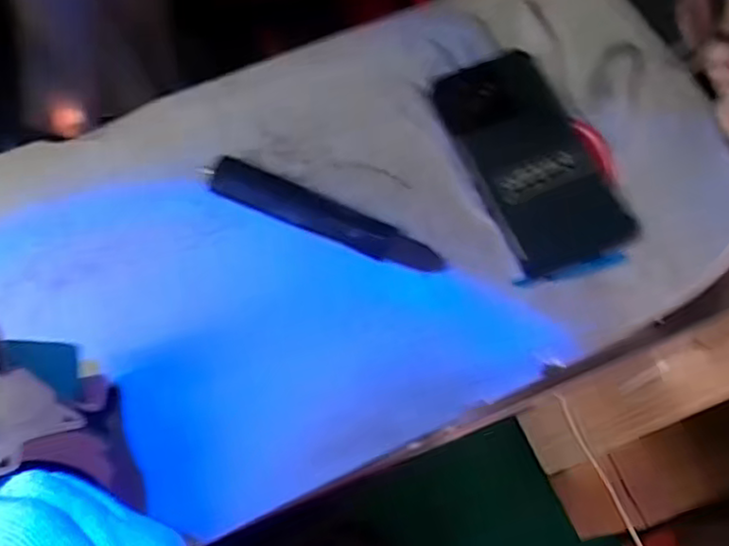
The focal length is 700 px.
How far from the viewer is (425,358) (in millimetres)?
452

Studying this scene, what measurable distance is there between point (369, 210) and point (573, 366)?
17.3cm

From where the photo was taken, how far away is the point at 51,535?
225mm

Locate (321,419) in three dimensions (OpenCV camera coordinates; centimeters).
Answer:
(-2.7, 9.2, 43.6)

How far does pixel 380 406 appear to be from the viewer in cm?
44.0

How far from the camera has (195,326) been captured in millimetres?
457

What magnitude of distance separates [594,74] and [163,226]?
32.2cm

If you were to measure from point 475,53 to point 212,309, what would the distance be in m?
0.270

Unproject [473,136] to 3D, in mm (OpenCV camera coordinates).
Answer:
(78, -98, 503)

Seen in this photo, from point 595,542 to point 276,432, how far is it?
80.4cm

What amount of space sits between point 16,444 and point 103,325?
0.148 meters

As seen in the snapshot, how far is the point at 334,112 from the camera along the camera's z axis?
1.670ft

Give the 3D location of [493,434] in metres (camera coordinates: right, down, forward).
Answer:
(0.201, 0.252, 1.093)

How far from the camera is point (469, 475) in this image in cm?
111.9

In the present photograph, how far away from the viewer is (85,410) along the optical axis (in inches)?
14.41

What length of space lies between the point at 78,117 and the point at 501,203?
0.317 metres

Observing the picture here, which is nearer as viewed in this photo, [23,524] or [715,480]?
[23,524]

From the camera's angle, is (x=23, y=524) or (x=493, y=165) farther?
(x=493, y=165)

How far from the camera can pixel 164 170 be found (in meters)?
0.486

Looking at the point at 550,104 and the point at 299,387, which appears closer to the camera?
the point at 299,387

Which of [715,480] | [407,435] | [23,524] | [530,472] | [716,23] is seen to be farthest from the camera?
[530,472]

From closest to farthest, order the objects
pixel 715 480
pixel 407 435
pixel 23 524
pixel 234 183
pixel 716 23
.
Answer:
pixel 23 524
pixel 716 23
pixel 407 435
pixel 234 183
pixel 715 480

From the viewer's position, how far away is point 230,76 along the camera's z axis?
0.521m
